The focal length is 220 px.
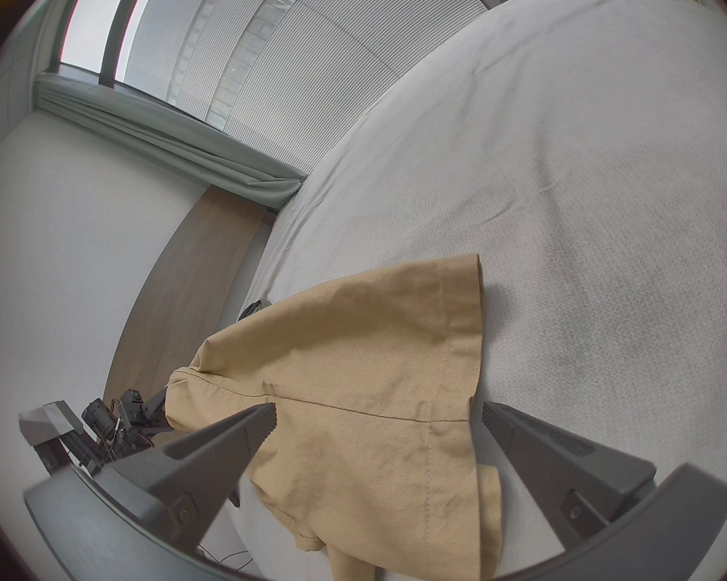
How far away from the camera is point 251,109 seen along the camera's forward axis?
93.0 centimetres

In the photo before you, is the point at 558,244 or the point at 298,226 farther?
the point at 298,226

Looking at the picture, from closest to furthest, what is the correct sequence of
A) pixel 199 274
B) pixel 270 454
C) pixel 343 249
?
pixel 270 454
pixel 343 249
pixel 199 274

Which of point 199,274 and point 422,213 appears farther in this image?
point 199,274

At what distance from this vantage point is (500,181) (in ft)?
0.472

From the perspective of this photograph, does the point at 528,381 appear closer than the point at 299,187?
Yes

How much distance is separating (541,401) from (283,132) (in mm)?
1448

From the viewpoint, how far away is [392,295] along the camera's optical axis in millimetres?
134

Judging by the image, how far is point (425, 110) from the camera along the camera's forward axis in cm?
31.9

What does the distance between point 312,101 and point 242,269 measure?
0.952 m

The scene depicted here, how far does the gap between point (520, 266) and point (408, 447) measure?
0.382 ft

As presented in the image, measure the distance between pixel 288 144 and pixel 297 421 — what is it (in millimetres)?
1396

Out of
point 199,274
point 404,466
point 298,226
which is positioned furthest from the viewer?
point 199,274

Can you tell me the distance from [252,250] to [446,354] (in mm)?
1328

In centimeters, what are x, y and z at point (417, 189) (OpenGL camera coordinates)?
(6.0, 11.5, -23.3)

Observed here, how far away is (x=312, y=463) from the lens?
112 millimetres

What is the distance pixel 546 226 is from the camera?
0.105m

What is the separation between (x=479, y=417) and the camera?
99 mm

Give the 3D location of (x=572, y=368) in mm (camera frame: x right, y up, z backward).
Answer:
(96, -36, -73)

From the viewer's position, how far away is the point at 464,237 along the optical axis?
0.154m

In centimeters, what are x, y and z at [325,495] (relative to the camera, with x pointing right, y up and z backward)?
(-2.4, -11.9, -10.0)

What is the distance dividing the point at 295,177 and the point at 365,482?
1.363 metres

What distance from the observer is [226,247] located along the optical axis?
3.534 ft
